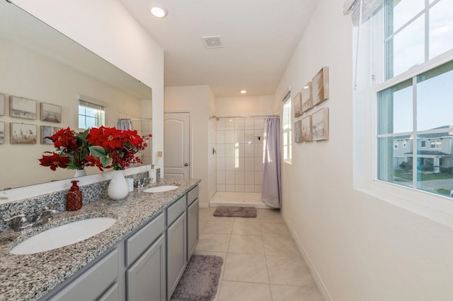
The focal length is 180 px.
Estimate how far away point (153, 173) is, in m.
2.002
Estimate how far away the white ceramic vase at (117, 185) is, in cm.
133.7
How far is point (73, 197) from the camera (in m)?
1.134
